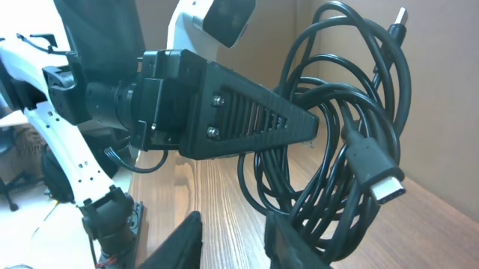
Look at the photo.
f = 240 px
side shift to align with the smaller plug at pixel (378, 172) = Right by 5.2cm
